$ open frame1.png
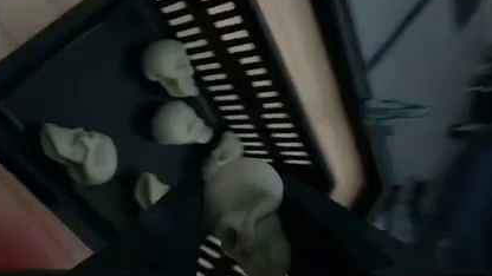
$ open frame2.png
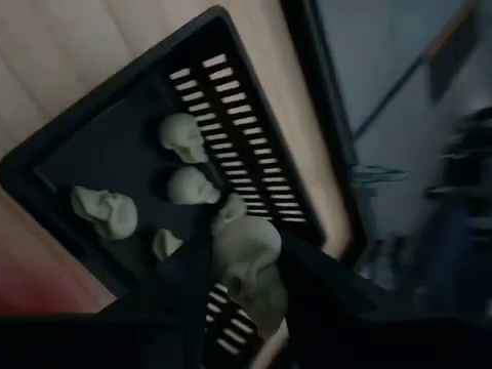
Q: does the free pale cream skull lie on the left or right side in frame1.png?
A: left
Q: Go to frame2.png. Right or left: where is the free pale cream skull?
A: left
